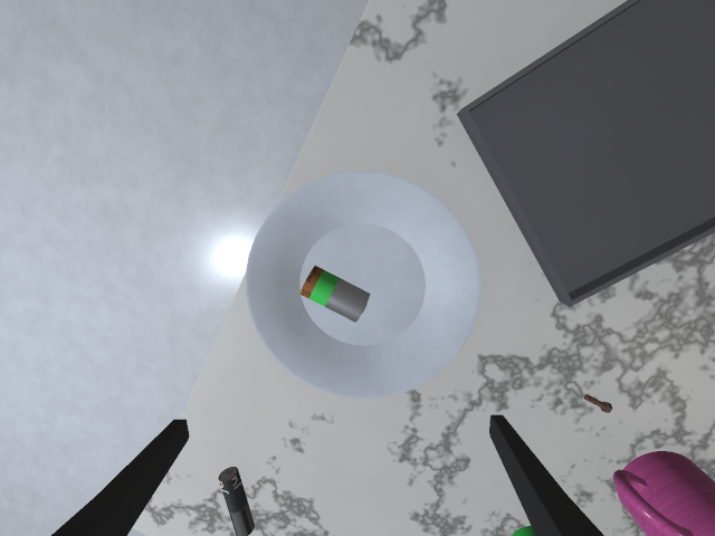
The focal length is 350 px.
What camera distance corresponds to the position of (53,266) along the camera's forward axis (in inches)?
47.17

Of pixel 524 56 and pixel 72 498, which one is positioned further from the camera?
pixel 72 498

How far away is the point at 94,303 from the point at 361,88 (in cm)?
134.4

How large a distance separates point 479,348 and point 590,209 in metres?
0.14

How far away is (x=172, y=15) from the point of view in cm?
100.6

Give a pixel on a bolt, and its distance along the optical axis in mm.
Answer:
(603, 405), 295 mm

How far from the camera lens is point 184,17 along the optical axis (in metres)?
1.00

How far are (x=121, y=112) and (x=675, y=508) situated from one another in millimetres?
1420

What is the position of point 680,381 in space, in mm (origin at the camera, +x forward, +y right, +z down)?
(292, 269, 94)

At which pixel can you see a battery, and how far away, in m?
(335,294), 0.268 m

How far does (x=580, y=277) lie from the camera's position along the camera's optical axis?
27.8 centimetres

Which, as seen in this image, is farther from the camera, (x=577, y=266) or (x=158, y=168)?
(x=158, y=168)

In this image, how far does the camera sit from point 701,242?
0.27m

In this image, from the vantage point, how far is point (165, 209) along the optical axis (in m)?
1.13

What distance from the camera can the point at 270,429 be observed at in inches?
13.06

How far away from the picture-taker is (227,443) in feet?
1.11

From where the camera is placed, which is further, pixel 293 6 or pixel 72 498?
pixel 72 498

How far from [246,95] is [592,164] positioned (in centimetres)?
102.1

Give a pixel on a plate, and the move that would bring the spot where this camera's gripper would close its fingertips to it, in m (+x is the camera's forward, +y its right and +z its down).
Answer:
[377,257], offset (0.184, 0.022, -0.055)

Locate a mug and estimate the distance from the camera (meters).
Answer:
(668, 495), 0.272 meters

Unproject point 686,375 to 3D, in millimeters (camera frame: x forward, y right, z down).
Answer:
(290, 273, 89)

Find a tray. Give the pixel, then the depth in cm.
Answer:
(608, 144), 25.6 cm
